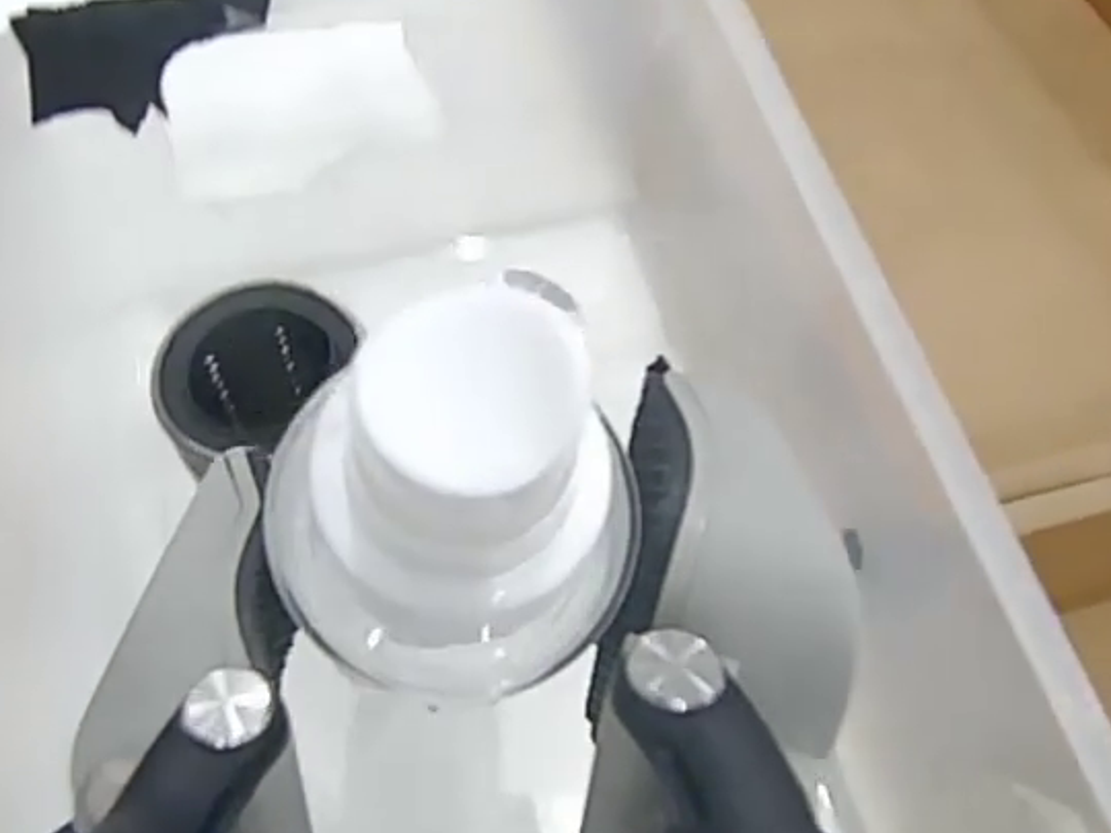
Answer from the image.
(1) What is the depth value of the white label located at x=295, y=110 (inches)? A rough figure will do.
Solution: 10 inches
